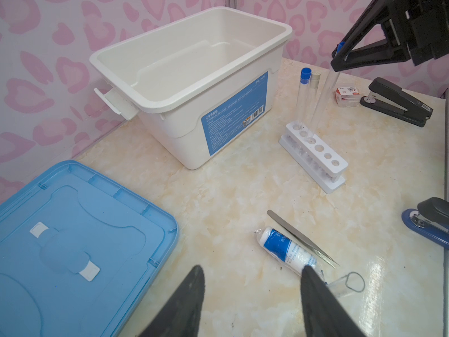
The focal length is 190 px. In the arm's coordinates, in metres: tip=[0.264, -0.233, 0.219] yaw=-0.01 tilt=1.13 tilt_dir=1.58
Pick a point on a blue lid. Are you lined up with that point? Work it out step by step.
Blue lid: at (82, 241)
Where the gripper would land if lowered straight down: (254, 308)
Error right in the picture: about -0.286 m
Error up in the picture: about 0.089 m
Picture right, in the arm's axes = (cos(yaw), sin(yaw)) = (cos(-0.01), sin(-0.01)) = (1.000, -0.010)
Picture up, in the arm's axes = (-sin(yaw), cos(yaw)) = (0.010, 1.000)
Move = error right * picture right + error up * picture up = -0.286 * (1.000, -0.010) + 0.089 * (0.010, 1.000) = (-0.285, 0.092) m
Goal = tip + move = (0.264, -0.233) + (-0.285, 0.092) = (-0.021, -0.141) m
Length of the move = sqrt((-0.285)^2 + 0.092^2) = 0.299 m
Lined up (within 0.02 m)? 0.299 >= 0.02, so no
